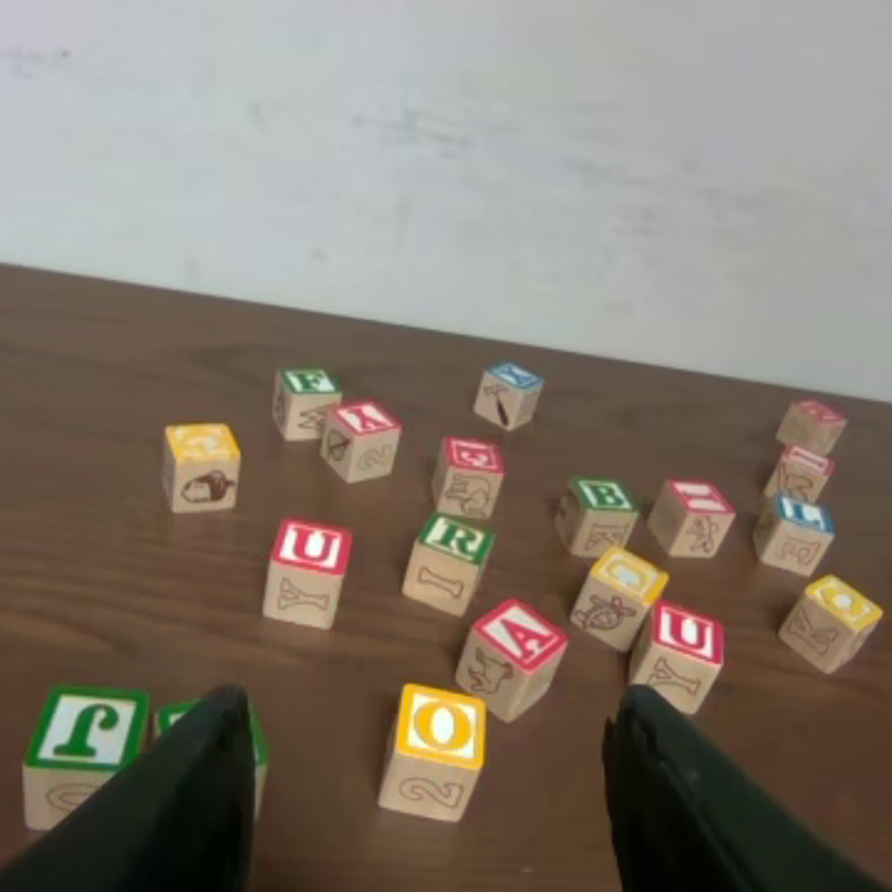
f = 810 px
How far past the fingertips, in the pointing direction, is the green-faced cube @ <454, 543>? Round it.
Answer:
0.23 meters ahead.
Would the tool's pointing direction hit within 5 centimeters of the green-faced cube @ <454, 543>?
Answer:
No
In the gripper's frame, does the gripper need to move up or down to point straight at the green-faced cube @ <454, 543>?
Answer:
You'd move down.
